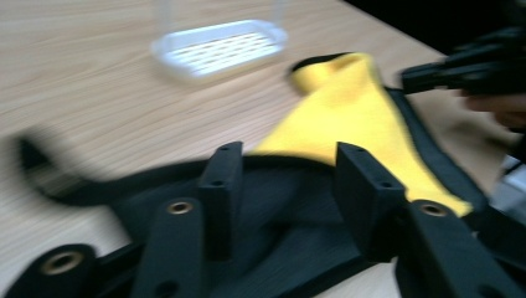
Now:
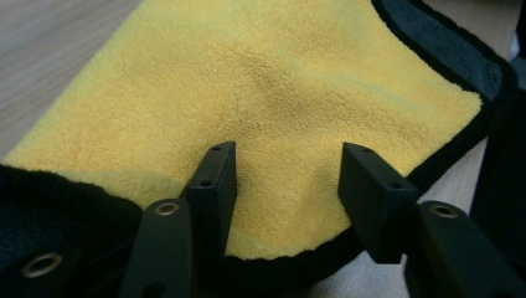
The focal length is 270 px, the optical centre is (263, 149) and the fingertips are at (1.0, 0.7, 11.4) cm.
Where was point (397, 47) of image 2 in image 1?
[419, 167]
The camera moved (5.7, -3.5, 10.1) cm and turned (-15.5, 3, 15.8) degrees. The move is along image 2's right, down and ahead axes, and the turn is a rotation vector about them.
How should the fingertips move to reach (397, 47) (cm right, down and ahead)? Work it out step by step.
Same point in image 1: (419, 167)
Lens distortion: small
Corrected for the turn = (419, 167) rotated by (15.5, -3, -15.8) degrees = (395, 52)
Disparity in y = 52 - 47 = 5 px, too small to triangulate
Estimated depth: about 16.6 cm
Right of the camera = (x - centre x) * depth / focal length = (397 - 263) * 16.6 / 270 = 8.2 cm
Down from the camera = (y - centre y) * depth / focal length = (47 - 149) * 16.6 / 270 = -6.3 cm
Offset = (right, down, depth) - fingertips = (8.2, -6.3, 16.6) - (1.0, 0.7, 11.4) = (7.2, -7.0, 5.2) cm
Between the fingers? no
